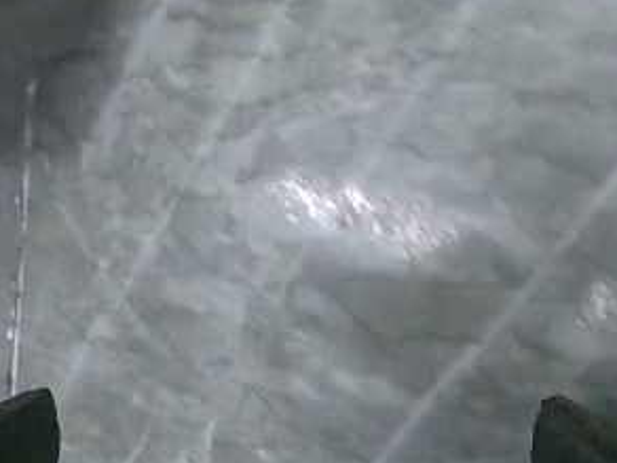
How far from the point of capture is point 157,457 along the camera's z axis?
0.219 m

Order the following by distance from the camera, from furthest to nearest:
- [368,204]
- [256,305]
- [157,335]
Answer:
[157,335] > [256,305] > [368,204]

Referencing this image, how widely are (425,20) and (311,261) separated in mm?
55

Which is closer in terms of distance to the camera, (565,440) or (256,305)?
(565,440)

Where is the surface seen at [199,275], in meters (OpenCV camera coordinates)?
(-0.026, 0.011, 0.200)

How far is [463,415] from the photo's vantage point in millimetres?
164

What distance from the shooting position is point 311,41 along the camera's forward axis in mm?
172

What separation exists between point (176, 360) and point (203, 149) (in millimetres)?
55

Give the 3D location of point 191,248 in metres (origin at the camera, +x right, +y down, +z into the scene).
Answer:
(-0.028, 0.004, 0.200)

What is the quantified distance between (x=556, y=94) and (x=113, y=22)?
0.359ft

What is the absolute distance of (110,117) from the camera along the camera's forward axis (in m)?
0.209

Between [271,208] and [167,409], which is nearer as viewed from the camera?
[271,208]

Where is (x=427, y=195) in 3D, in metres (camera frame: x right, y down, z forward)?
(0.023, -0.007, 0.162)

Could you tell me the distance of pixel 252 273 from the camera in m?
0.190

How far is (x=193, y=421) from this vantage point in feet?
0.685

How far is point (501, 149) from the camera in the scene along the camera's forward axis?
5.98 inches

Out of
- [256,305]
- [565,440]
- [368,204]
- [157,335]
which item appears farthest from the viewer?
[157,335]

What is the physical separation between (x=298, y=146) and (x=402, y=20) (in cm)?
3.4

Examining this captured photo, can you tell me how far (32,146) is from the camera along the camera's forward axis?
8.96 inches

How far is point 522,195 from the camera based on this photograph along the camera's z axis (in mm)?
151

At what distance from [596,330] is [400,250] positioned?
4.1 cm

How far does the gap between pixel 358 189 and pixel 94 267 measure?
0.086 metres

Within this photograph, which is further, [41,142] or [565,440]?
[41,142]
